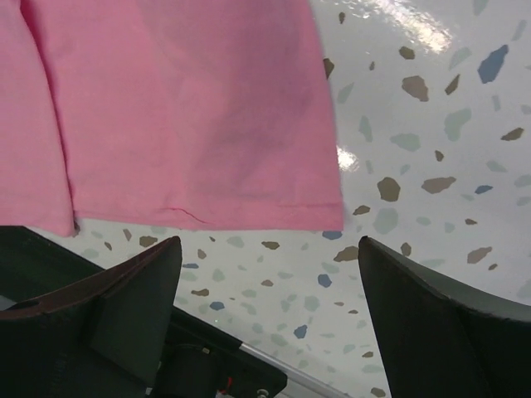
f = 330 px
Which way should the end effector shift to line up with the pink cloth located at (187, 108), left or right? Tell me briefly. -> From what I can see, left.
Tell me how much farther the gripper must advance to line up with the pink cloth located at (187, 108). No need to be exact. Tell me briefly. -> The pink cloth located at (187, 108): 123 mm.
